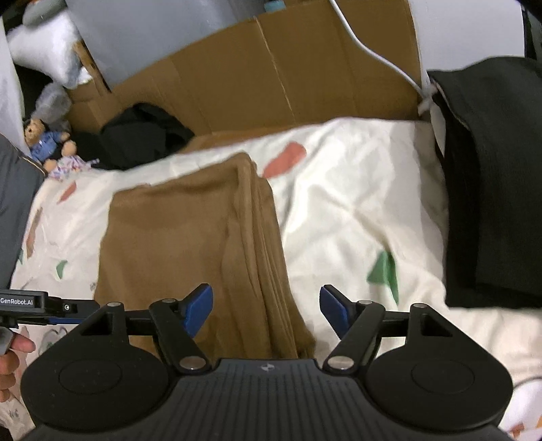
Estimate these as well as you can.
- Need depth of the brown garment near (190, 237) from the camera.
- Depth: 278 millimetres.
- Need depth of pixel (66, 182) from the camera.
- Depth: 547 millimetres.
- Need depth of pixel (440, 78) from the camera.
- Depth: 201 millimetres.
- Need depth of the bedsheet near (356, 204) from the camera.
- Depth: 256 millimetres.
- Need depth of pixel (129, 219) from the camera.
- Depth: 330 millimetres.
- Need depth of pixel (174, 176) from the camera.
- Depth: 424 millimetres.
